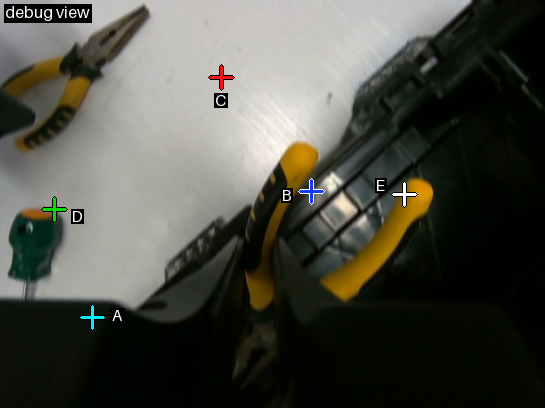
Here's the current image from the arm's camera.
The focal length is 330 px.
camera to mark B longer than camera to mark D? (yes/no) No
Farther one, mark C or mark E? Mark C
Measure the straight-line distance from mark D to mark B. 244 mm
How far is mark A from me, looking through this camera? 33 mm
